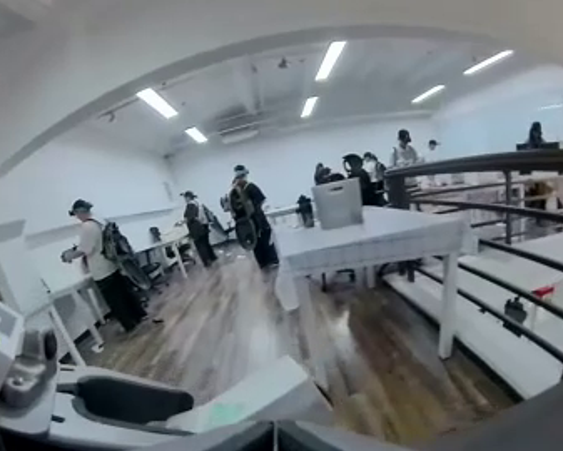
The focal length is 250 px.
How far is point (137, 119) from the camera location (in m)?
4.561

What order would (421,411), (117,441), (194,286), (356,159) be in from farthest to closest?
(194,286)
(356,159)
(421,411)
(117,441)

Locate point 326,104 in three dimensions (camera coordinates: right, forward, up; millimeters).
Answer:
(1011, 5820, 2806)

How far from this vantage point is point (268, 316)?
210.0 cm

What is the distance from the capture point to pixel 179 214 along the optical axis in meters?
6.392

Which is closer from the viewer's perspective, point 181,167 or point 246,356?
point 246,356

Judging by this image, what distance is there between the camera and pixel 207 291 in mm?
3228

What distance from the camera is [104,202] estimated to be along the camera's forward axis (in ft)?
12.705

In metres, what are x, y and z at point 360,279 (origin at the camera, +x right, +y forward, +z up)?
(0.800, 2.464, -0.527)

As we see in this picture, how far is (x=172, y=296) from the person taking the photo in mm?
3418

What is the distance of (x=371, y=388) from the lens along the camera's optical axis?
1025 millimetres

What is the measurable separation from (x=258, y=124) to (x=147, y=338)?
206.26 inches

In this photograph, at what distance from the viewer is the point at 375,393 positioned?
38.93 inches

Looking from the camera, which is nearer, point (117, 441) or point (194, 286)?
point (117, 441)

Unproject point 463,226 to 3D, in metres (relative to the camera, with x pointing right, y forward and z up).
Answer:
(0.783, 0.982, 0.034)

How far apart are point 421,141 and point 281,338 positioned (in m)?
5.909

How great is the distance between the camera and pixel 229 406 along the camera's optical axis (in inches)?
5.49

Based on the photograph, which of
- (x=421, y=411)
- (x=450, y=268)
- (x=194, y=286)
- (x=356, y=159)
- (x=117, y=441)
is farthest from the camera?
(x=194, y=286)

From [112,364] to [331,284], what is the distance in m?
2.246

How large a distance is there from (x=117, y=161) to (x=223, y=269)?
9.910 ft

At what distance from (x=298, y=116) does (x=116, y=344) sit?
572.1cm

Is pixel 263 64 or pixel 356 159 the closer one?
pixel 356 159

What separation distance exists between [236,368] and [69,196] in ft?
11.523
